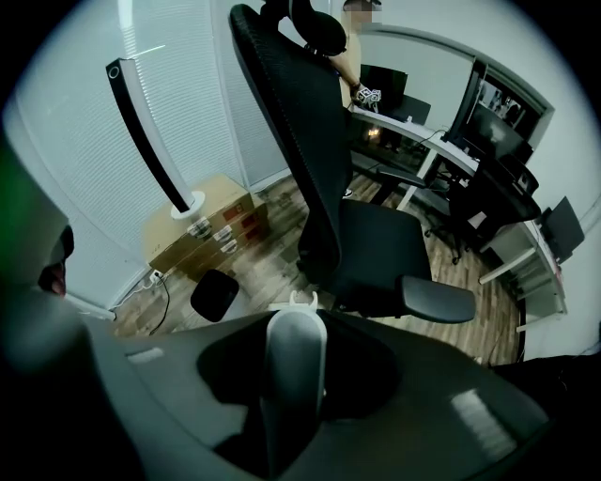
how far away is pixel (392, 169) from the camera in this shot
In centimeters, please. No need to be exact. 55 centimeters
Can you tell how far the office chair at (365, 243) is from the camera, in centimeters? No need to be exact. 53 centimeters
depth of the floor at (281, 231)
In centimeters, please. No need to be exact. 113 centimeters
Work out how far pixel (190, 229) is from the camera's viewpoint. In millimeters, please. 643 millimeters
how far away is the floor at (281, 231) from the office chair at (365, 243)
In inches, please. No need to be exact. 29 inches
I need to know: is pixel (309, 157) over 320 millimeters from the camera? no
